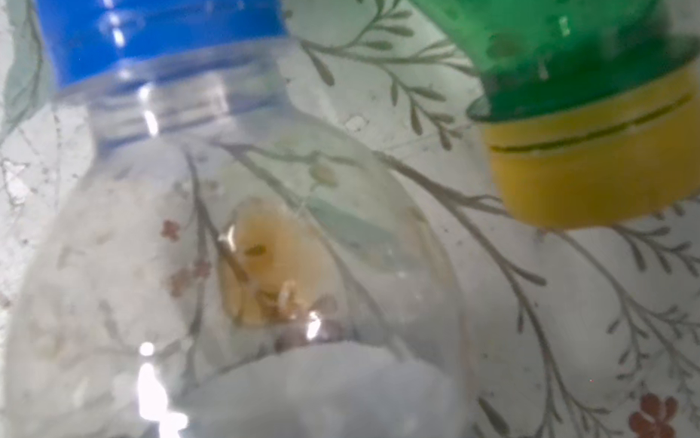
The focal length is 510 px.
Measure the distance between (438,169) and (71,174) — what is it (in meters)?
0.074

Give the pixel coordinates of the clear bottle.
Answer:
[233,362]

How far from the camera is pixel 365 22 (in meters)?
0.100

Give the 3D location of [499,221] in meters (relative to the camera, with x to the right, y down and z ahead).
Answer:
(0.032, 0.000, 0.114)

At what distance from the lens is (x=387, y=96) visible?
0.104 metres

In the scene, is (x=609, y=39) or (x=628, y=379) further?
(x=628, y=379)

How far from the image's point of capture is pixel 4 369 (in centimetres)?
9.8

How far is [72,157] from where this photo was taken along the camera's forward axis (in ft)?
0.308

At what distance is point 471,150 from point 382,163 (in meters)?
0.020

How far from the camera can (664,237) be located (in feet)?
0.406

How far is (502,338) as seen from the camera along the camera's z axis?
0.395 ft

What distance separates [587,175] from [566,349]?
67mm

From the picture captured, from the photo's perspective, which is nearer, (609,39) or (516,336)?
(609,39)

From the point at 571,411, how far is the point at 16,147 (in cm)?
13.3

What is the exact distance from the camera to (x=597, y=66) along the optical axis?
6.6cm

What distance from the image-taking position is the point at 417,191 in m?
0.109

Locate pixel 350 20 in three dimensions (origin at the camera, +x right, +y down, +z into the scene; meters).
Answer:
(0.000, -0.037, 0.099)
